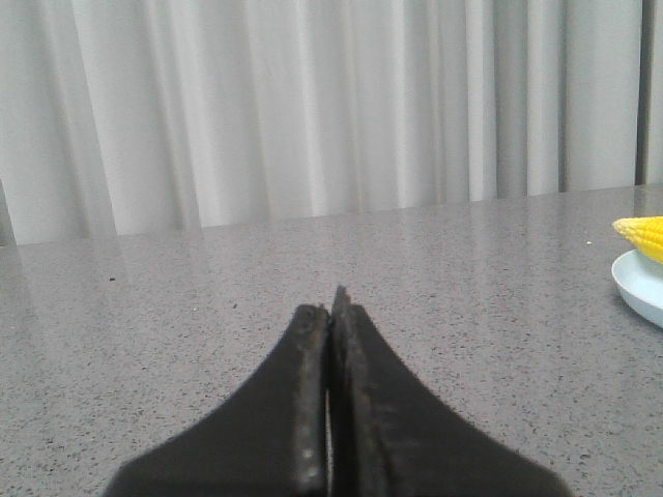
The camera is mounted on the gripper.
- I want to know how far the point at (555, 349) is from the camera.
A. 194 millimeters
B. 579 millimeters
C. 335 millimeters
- C
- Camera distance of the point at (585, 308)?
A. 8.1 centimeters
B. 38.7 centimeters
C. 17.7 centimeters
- B
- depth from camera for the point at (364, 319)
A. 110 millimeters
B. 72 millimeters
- A
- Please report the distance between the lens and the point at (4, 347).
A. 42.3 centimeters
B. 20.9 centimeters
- A
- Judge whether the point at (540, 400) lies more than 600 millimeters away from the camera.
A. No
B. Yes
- A
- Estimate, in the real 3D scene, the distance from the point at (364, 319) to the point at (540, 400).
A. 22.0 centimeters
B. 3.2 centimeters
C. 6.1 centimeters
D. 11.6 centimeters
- A
